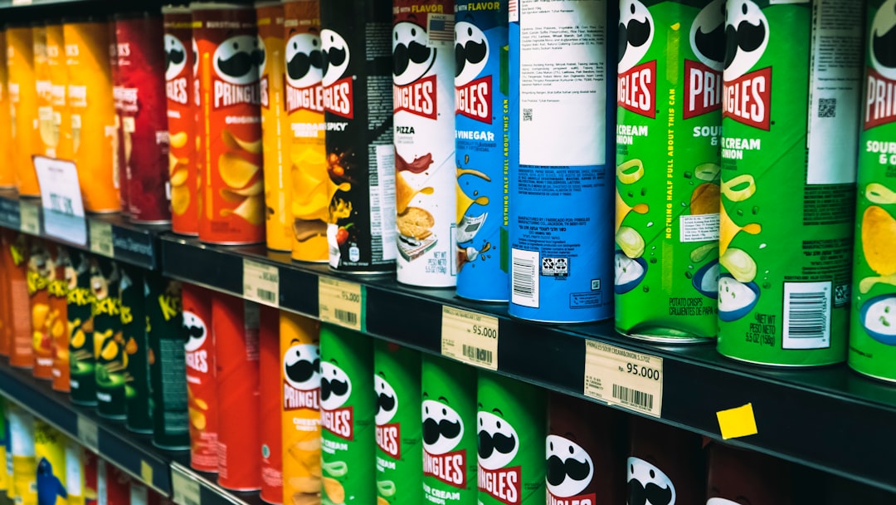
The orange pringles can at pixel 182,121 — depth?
1.533m
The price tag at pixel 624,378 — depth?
1.047m
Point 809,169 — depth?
0.962m
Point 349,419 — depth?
1.335m
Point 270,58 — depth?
1.399m
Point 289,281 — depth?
1.356m
